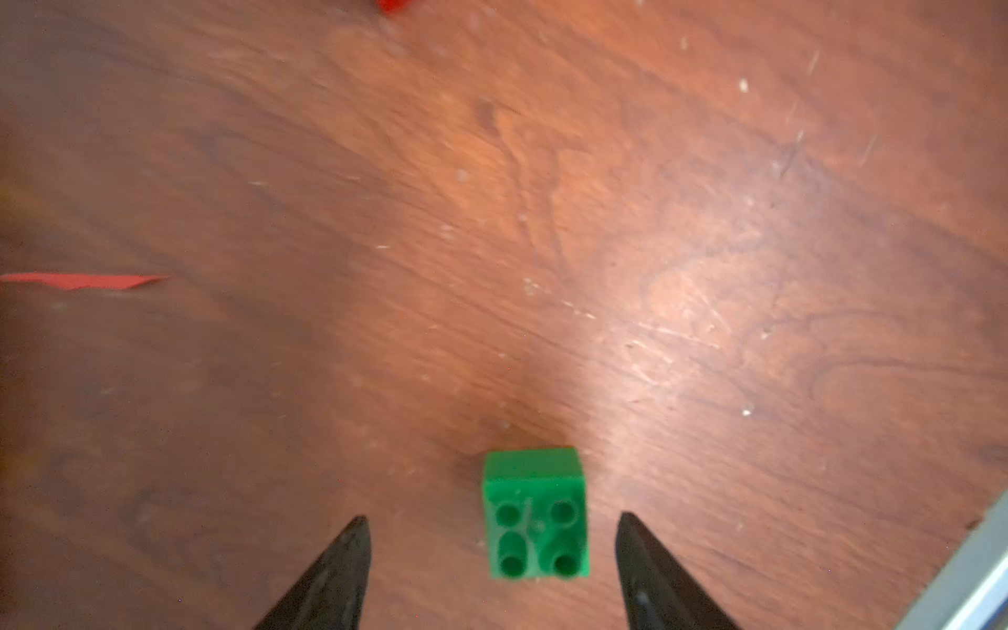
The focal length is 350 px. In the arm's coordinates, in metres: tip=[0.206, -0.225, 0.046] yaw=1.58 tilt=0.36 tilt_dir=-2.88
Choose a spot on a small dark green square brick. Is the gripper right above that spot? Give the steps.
Small dark green square brick: at (536, 515)
Spot straight below the gripper: (501, 496)
Gap right in the image ≈ 0.011 m
Gap up in the image ≈ -0.005 m
Image right, in the arm's axes = (cos(yaw), sin(yaw)) = (cos(1.58), sin(1.58)) = (-0.009, 1.000)
Image up, in the arm's axes = (-sin(yaw), cos(yaw)) = (-1.000, -0.009)
Move = gap right * image right + gap up * image up = 0.011 * (-0.009, 1.000) + (-0.005) * (-1.000, -0.009) = (0.005, 0.011) m
New position = tip + move = (0.206, -0.225) + (0.005, 0.011) = (0.211, -0.214) m
Distance to move = sqrt(0.005^2 + 0.011^2) = 0.012 m
Lined up (within 0.02 m)? 0.012 < 0.02, so yes
